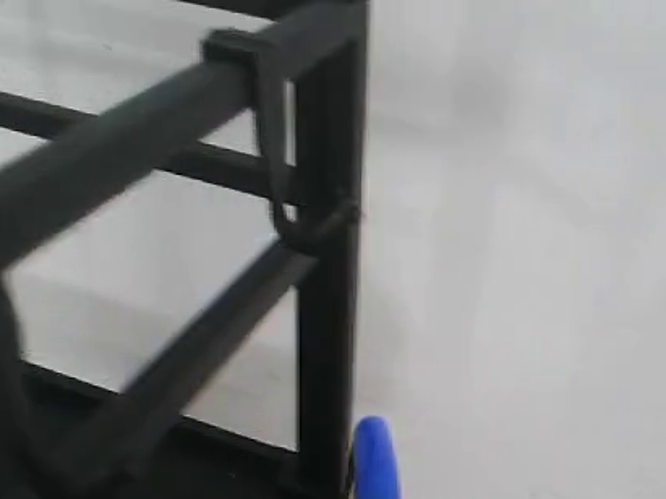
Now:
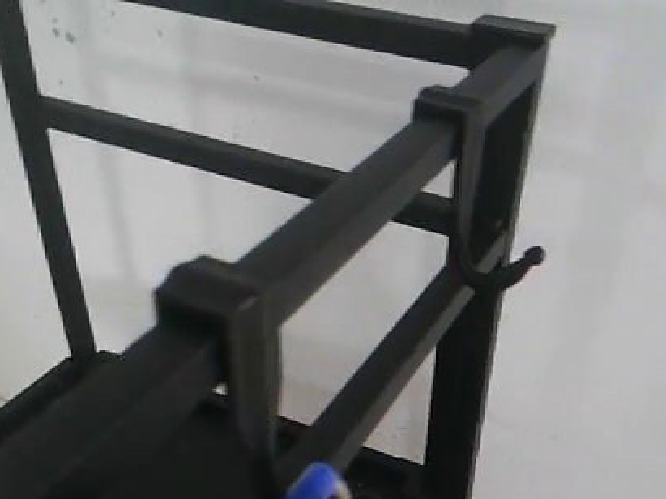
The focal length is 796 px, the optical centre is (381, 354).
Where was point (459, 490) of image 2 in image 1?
[328, 478]
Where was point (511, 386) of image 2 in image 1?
[393, 376]
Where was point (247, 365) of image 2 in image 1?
out of view
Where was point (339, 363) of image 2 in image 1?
hidden
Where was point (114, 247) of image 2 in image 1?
out of view
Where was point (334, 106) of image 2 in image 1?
hidden
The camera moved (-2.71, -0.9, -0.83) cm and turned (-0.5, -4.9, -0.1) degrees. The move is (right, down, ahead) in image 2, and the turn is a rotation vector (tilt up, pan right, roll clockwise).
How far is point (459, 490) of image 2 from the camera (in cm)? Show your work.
In image 1: (328, 478)
Lens distortion: small
With the camera's turn undone = (328, 478) rotated by (0.5, 4.9, 0.1) degrees = (396, 471)
Disparity in x = 396 − 459 = -63 px
Pixels from centre = 396 − 381 = 15 px
Depth = (focal length × move right − pixels from centre × move ahead) ÷ disparity = (796 × (-2.71) − 15 × (-0.83)) ÷ (-63) = (-2157.16 − (-12.45)) ÷ (-63) = -2144.71 ÷ (-63) = 34.0 cm
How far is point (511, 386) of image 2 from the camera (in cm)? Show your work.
In image 1: (393, 376)
Lens distortion: small
With the camera's turn undone = (393, 376) rotated by (0.5, 4.9, 0.1) degrees = (461, 369)
Disparity in x = 461 − 511 = -50 px
Pixels from centre = 461 − 381 = 80 px
Depth = (focal length × move right − pixels from centre × move ahead) ÷ disparity = (796 × (-2.71) − 80 × (-0.83)) ÷ (-50) = (-2157.16 − (-66.4)) ÷ (-50) = -2090.76 ÷ (-50) = 41.8 cm
